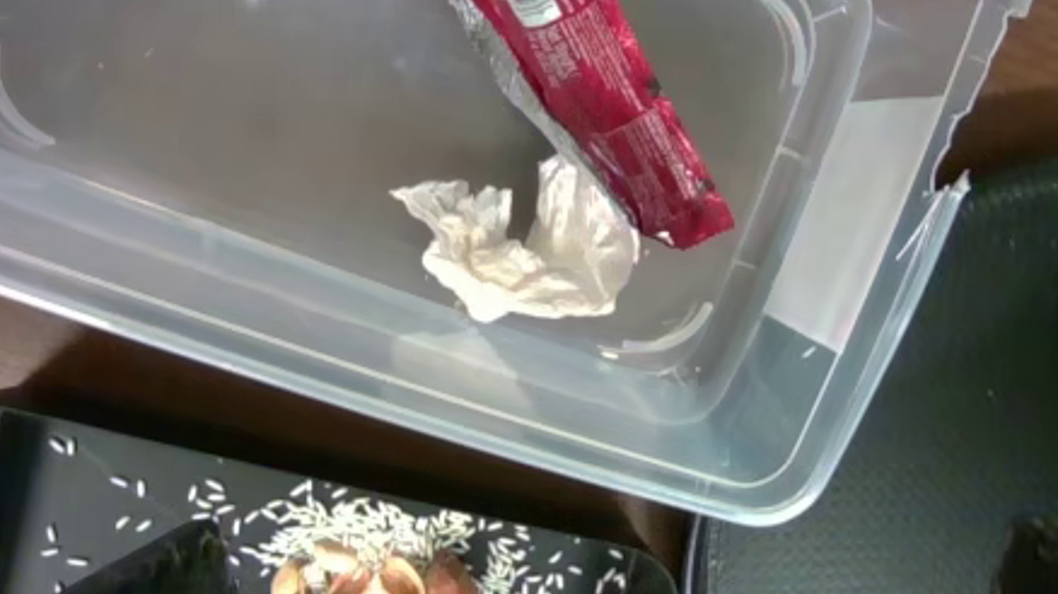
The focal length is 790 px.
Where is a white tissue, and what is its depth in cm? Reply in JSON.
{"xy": [551, 278], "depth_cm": 27.2}
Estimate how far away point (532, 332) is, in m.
0.31
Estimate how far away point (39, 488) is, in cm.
29.2
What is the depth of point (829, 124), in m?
0.30
